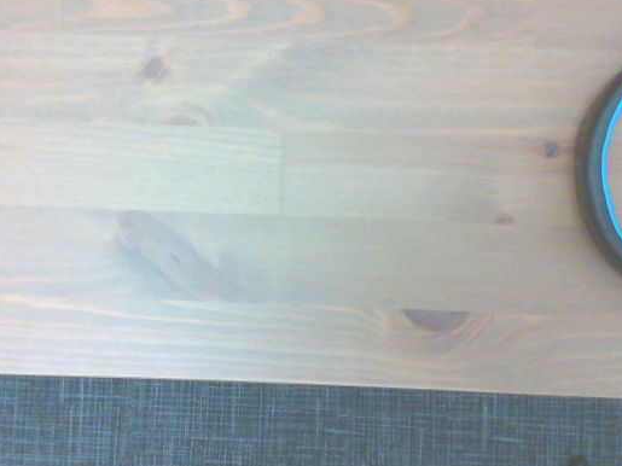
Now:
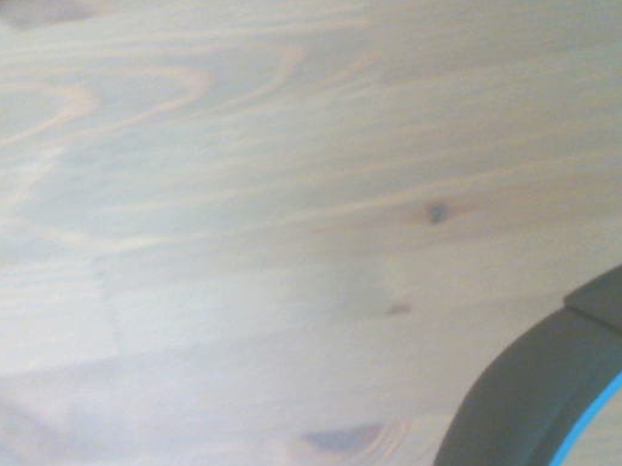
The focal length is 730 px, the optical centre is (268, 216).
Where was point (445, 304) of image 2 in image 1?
[544, 222]
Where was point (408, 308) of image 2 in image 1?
[516, 219]
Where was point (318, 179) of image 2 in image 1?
[469, 107]
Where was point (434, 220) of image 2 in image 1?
[548, 154]
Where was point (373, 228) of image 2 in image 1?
[502, 152]
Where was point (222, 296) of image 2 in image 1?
[376, 180]
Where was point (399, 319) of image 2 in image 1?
[507, 226]
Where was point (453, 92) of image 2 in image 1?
[581, 65]
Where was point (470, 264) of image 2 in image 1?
[569, 195]
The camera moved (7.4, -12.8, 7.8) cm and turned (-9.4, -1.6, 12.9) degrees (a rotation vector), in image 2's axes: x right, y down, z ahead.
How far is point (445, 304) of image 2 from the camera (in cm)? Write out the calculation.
Same point in image 1: (544, 222)
Lens distortion: small
With the camera's turn undone = (544, 222) rotated by (9.4, 1.6, -12.9) degrees = (554, 35)
Shift in y = 35 − 304 = -269 px
Pixels from centre = 35 − 216 = -181 px
Depth = (focal length × move down − pixels from centre × move ahead) / shift = (730 × (-12.8) − (-181) × 7.8) / (-269) = (-9344 − (-1411.8)) / (-269) = -7932.2 / (-269) = 29.5 cm
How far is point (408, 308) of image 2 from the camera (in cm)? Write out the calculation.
Same point in image 1: (516, 219)
Lens distortion: small
With the camera's turn undone = (516, 219) rotated by (9.4, 1.6, -12.9) degrees = (524, 39)
Shift in y = 39 − 308 = -269 px
Pixels from centre = 39 − 216 = -177 px
Depth = (focal length × move down − pixels from centre × move ahead) / shift = (730 × (-12.8) − (-177) × 7.8) / (-269) = (-9344 − (-1380.6)) / (-269) = -7963.4 / (-269) = 29.6 cm
